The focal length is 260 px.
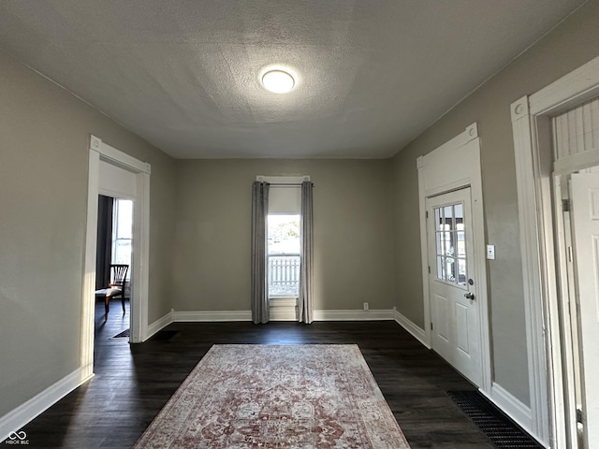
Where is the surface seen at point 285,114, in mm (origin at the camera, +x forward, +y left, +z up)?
(2891, 150, 1216)

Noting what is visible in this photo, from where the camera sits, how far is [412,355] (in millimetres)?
3105

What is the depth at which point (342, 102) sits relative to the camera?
2627 mm

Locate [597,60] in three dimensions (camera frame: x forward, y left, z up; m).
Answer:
(1.43, -1.64, 0.90)

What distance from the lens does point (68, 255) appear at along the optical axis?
2.41 m

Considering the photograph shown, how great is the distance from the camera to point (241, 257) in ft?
14.7

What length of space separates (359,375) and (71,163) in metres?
3.46

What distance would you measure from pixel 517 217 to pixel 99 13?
308 centimetres

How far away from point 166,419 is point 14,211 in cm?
193

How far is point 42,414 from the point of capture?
2.08 meters

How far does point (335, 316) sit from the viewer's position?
4453mm

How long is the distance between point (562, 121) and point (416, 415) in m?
2.37

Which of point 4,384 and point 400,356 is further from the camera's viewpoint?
point 400,356

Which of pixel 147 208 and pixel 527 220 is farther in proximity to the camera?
pixel 147 208

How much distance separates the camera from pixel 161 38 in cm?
176

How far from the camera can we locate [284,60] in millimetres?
1998

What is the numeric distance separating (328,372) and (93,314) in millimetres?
2482

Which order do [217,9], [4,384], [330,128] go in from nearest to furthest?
[217,9] → [4,384] → [330,128]

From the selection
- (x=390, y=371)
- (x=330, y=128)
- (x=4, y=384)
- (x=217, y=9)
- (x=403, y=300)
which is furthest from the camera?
(x=403, y=300)

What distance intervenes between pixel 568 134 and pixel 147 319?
187 inches

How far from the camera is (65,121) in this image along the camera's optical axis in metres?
2.38

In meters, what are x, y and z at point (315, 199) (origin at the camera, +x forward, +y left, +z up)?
(4.55, -0.29, 0.43)

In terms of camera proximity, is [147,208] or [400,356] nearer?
[400,356]
